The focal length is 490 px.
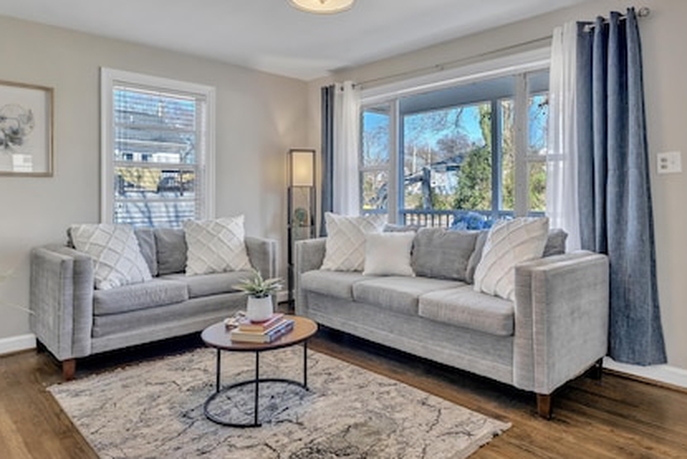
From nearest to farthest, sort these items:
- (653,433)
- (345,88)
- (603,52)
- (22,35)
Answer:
(653,433) < (603,52) < (22,35) < (345,88)

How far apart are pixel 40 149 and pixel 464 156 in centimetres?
330

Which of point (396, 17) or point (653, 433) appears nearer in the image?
point (653, 433)

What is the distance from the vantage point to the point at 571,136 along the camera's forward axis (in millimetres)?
3181

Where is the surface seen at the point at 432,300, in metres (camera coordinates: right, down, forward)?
(0.54, 0.42, 2.92)

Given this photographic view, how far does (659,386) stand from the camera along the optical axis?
9.41 ft

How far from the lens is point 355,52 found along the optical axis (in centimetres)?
429

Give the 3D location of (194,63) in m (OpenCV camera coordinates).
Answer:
(-1.34, -1.51, 4.45)

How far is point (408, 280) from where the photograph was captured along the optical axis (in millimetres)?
3499

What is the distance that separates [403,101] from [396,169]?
645 millimetres

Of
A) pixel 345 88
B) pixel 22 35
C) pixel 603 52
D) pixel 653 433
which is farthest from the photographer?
pixel 345 88

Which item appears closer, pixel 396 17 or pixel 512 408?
pixel 512 408

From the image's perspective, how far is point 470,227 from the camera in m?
4.09

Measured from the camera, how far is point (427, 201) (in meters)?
4.45

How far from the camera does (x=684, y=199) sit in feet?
9.07

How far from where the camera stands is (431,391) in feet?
9.27

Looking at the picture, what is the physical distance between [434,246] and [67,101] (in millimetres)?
2998

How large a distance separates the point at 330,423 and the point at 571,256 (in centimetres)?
166

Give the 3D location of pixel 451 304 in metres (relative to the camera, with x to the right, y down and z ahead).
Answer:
(0.62, 0.42, 2.82)

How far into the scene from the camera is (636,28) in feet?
9.34

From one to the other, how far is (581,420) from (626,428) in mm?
198

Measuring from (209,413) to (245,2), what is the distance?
2498 mm

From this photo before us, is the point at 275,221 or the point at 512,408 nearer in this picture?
the point at 512,408
